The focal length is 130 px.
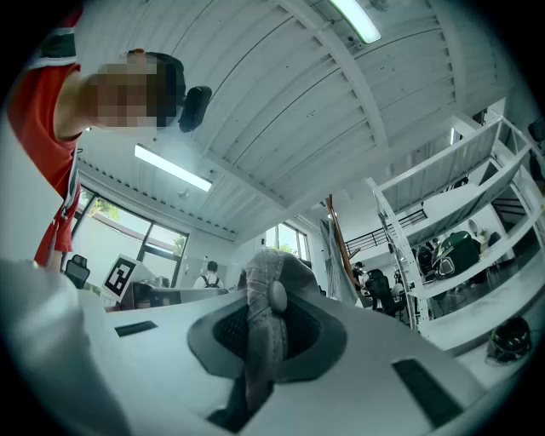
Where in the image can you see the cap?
[265, 285]

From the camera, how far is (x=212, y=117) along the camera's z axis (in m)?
1.21

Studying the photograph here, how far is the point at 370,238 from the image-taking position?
15.012 feet

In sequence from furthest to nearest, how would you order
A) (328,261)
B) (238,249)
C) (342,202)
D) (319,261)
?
1. (319,261)
2. (342,202)
3. (238,249)
4. (328,261)

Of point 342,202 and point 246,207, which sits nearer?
point 246,207

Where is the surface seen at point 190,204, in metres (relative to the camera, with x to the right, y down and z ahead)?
(-1.742, -0.264, 2.430)

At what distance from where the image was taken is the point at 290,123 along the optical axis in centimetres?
135.1

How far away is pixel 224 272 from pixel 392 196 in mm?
3115

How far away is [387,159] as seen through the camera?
1.40 metres

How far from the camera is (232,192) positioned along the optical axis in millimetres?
2215

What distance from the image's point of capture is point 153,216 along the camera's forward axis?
2.23 m

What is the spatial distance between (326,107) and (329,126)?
0.793ft

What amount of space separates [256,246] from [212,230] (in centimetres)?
145.8

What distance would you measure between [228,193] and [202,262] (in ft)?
4.63

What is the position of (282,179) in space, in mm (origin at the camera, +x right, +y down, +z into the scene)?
(148, -622, 2047)

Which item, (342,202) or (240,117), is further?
(342,202)

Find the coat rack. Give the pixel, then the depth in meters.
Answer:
(337, 230), 0.653 meters

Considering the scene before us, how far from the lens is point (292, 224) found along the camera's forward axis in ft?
18.08

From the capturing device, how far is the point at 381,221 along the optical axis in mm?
1194
